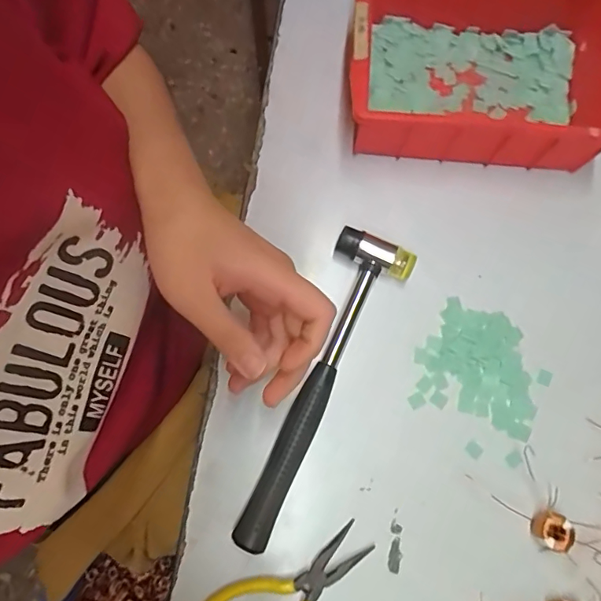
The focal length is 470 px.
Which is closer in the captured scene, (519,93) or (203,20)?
(519,93)

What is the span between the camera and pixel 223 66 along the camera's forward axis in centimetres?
119.3

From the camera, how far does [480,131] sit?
341mm

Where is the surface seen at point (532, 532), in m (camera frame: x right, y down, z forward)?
(0.162, 0.162, 0.329)

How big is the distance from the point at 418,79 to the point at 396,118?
93 mm

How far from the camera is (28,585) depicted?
3.272 ft

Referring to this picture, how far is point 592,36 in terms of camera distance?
1.227 ft

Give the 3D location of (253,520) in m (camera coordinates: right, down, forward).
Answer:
(-0.031, 0.148, 0.319)

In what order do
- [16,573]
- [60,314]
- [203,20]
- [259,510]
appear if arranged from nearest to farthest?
1. [60,314]
2. [259,510]
3. [16,573]
4. [203,20]

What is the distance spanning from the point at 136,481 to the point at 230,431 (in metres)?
0.17

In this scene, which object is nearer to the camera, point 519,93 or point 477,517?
point 477,517

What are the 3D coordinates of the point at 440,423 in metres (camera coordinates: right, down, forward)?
(0.104, 0.091, 0.350)

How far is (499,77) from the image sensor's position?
402mm

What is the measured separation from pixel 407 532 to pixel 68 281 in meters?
0.28

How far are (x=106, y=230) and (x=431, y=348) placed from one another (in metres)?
0.24

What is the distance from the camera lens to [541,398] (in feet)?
1.17

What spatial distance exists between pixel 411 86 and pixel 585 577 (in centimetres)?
38.7

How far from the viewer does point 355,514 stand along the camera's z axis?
336 millimetres

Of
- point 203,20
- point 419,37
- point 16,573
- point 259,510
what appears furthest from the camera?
point 203,20

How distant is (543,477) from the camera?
0.34 metres

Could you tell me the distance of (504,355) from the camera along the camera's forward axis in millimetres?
359

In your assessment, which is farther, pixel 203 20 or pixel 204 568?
pixel 203 20

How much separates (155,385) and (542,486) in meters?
0.32
